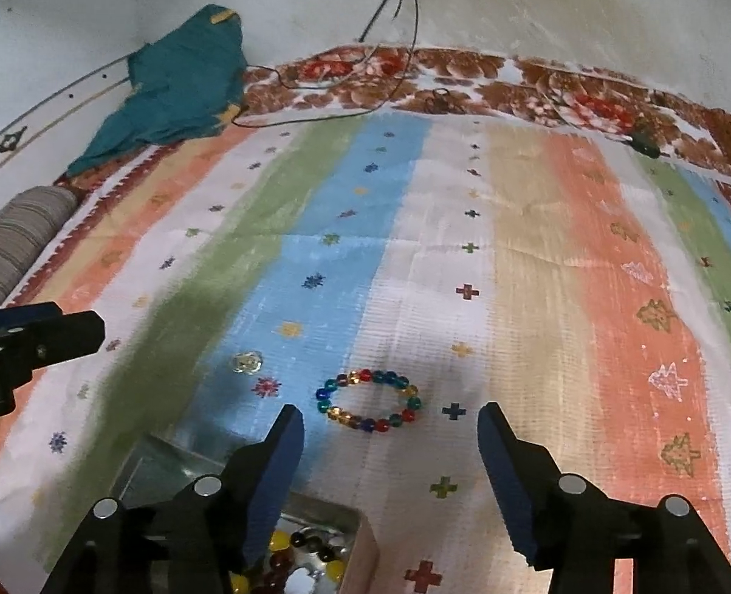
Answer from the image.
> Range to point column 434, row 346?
286 mm.
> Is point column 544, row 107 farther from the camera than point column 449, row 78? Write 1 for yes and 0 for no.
0
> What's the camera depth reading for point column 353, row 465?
228 mm.
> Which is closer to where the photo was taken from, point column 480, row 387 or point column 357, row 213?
Point column 480, row 387.
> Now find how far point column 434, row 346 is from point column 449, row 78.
745 mm.
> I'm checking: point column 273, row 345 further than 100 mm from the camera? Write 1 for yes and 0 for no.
1
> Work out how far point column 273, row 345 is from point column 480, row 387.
170 mm.
